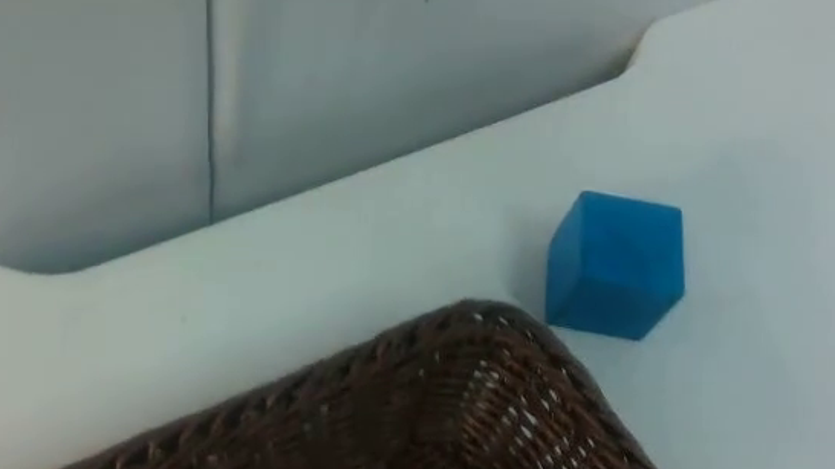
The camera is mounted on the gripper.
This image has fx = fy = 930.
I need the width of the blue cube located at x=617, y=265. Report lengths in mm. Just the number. 69
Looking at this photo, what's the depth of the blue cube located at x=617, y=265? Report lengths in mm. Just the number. 422
